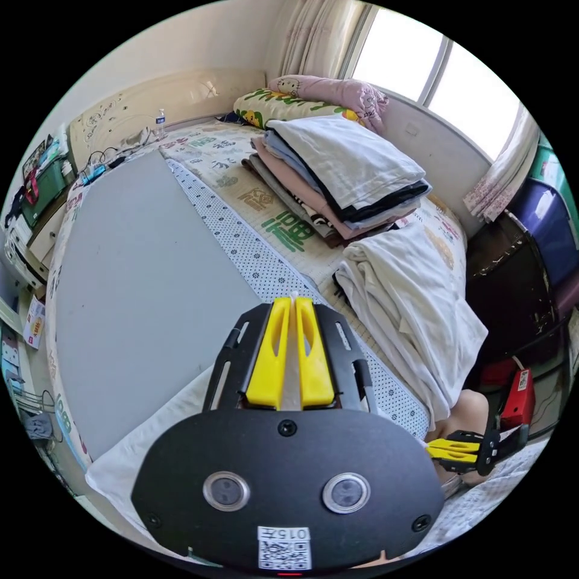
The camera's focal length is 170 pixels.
| depth to the surface at (329, 372) | 7.0 cm |
| range to the surface at (291, 185) | 34.1 cm |
| nearer item, the surface at (406, 277) vs the surface at (417, 177) | the surface at (406, 277) |
| the surface at (376, 222) distance to camera | 31.9 cm |
| farthest of the surface at (254, 198) and the surface at (386, 199) | the surface at (254, 198) |
